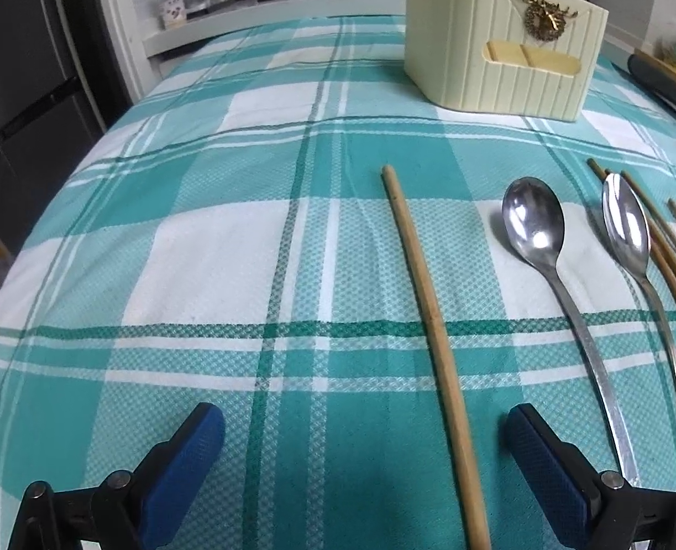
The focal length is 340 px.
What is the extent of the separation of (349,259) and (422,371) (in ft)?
0.193

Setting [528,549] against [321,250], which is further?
[321,250]

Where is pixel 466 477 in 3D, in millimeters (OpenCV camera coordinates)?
(40, 63, 88)

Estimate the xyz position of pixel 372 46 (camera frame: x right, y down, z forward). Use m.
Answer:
(0.038, -0.305, 0.377)

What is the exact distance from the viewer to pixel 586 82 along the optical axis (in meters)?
0.204

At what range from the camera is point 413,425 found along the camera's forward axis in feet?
0.338

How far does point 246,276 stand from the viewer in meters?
0.148

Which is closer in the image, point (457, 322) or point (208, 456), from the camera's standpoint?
point (208, 456)

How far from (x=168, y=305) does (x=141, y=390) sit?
41 mm

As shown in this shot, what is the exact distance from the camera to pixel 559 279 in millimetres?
133

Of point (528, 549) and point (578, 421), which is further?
point (578, 421)

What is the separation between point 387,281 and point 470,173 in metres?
0.097

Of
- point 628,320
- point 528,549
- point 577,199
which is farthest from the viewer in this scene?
point 577,199

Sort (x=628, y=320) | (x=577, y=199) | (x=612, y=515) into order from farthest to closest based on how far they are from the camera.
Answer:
1. (x=577, y=199)
2. (x=628, y=320)
3. (x=612, y=515)

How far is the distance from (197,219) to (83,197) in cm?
14.5

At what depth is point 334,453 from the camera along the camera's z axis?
99mm

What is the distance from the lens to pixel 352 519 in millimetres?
85

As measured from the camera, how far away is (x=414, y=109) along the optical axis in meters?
0.242

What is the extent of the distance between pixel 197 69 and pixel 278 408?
49.5cm

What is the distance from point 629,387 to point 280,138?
24.8 centimetres

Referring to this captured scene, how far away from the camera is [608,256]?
0.140m

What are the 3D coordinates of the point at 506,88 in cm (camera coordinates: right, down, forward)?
(12.9, -15.3, 22.0)

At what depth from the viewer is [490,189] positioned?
0.177m
